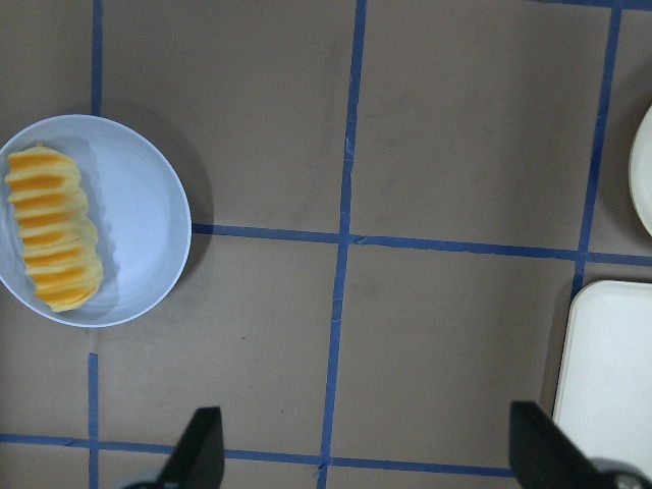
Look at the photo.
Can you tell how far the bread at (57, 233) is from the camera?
0.428 m

